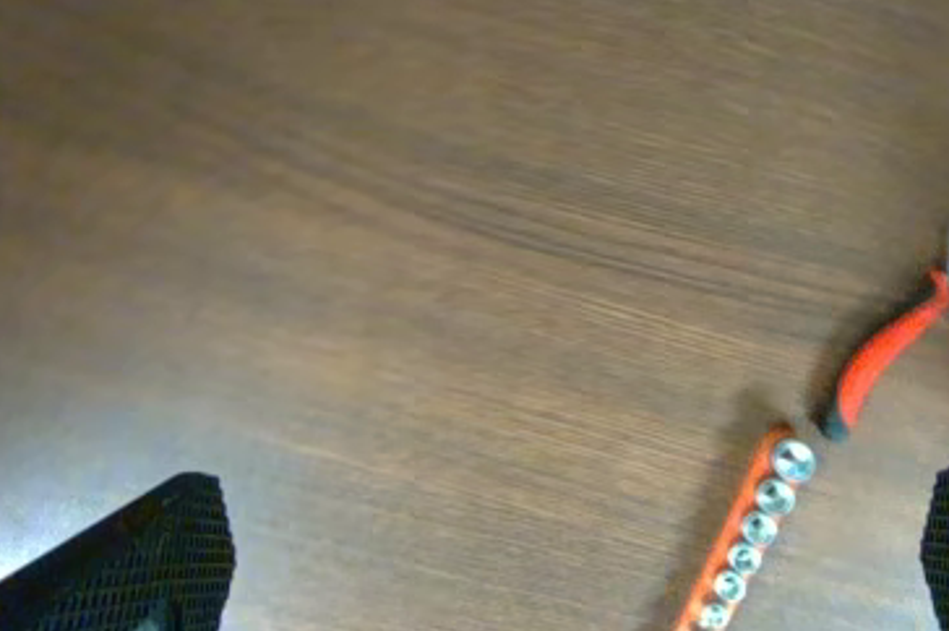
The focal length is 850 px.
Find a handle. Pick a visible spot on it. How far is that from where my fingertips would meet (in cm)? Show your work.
Where the fingertips would meet: at (576, 514), depth ≈ 9.5 cm
Handle: at (874, 355), depth ≈ 34.9 cm
Ahead = object depth − fingertip depth = 34.9 − 9.5 = 25.4 cm
Right of the fingertips ≈ 12.0 cm
Down from the fingertips ≈ 2.4 cm
Distance = √(ahead² + right² + down²) = √(25.4² + 12.0² + 2.4²) = 28.2 cm
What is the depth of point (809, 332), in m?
0.359
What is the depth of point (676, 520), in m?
0.356
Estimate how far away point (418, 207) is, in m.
0.362
